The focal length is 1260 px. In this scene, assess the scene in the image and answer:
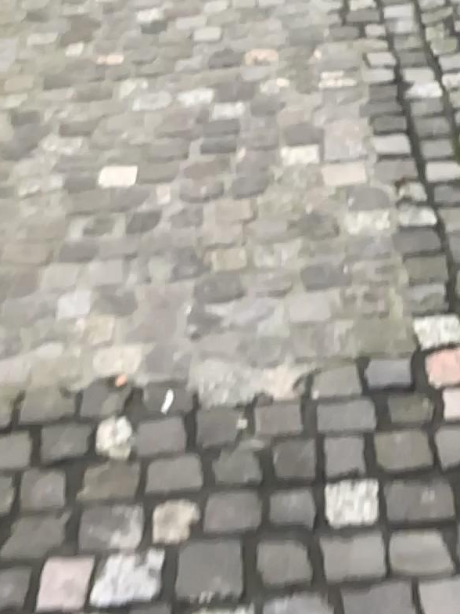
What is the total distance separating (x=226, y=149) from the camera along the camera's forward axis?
9.70 ft

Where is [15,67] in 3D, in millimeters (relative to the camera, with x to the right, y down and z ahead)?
(-605, -668, 3510)

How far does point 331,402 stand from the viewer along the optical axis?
2187 millimetres

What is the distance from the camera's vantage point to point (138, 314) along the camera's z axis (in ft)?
8.07

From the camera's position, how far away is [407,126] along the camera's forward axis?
2958 mm

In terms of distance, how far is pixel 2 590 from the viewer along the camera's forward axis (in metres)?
1.92

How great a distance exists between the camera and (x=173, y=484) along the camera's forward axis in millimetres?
2056

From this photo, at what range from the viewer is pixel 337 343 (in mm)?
2320

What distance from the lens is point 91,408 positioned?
7.35 ft

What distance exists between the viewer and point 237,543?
194cm
